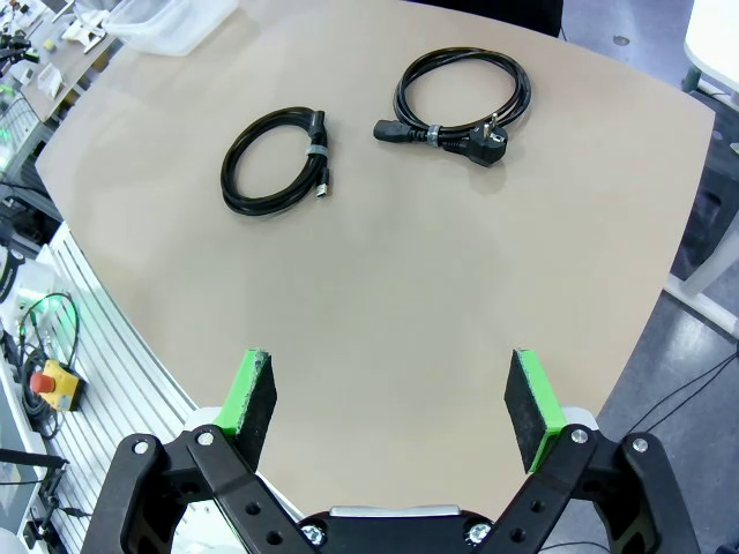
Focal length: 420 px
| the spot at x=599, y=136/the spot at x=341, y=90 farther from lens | The spot at x=341, y=90 |
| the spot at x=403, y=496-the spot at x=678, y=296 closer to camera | The spot at x=403, y=496 |
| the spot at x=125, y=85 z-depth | 28.2in |
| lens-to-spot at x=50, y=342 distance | 29.2in |
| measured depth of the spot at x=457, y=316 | 14.0in |
